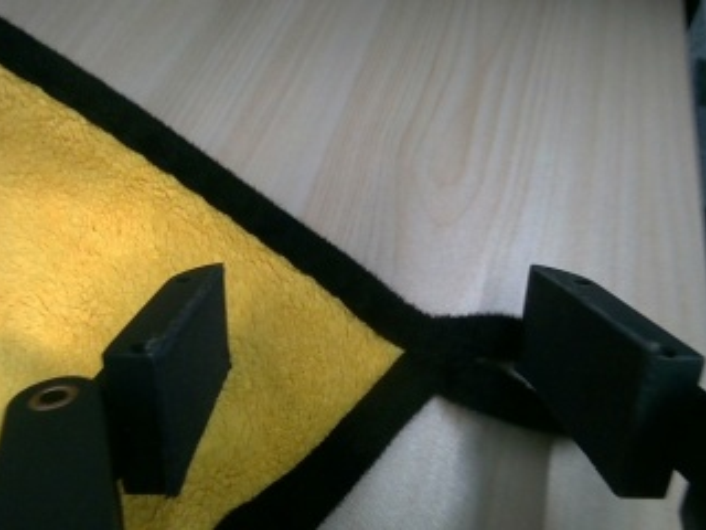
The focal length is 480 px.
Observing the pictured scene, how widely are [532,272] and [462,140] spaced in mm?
65

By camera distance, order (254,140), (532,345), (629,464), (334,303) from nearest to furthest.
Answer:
1. (629,464)
2. (532,345)
3. (334,303)
4. (254,140)

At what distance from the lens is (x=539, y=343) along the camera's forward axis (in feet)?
0.30

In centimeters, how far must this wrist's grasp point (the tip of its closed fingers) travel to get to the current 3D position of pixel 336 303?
1.0

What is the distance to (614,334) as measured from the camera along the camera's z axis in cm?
7.3

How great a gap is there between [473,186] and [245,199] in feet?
0.21

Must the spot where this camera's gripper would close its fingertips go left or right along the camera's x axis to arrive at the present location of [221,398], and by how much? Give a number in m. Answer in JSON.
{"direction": "left", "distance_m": 0.030}

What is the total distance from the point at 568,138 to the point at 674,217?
3.7 centimetres

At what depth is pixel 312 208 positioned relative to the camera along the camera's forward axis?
130 mm

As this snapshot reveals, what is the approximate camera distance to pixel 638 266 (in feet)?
0.42

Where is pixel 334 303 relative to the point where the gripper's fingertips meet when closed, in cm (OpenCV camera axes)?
(-1.0, 0.2, 0.3)

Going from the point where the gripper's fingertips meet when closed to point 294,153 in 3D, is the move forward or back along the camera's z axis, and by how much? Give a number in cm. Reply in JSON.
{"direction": "forward", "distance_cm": 2.5}

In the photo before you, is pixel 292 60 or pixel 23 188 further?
pixel 292 60

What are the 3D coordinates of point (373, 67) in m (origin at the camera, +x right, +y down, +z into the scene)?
(0.007, -0.065, 0.159)

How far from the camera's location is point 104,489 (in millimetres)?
48

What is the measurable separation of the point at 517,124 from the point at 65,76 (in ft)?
0.47

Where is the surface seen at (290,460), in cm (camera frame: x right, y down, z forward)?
(-1.3, 4.2, 10.2)

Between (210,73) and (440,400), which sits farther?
(210,73)

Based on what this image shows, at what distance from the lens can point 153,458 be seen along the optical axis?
65 millimetres

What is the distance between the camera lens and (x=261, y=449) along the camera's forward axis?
0.333 feet

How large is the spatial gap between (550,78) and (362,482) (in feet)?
0.46

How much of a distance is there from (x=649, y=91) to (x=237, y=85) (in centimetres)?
13.5

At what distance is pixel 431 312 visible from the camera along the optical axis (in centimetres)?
11.7

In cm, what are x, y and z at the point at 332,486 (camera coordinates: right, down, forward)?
(-0.4, 4.6, 9.8)

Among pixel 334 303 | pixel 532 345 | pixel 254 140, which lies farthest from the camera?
pixel 254 140

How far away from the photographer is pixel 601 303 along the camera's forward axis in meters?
0.08

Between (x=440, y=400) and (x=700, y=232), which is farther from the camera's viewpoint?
(x=700, y=232)
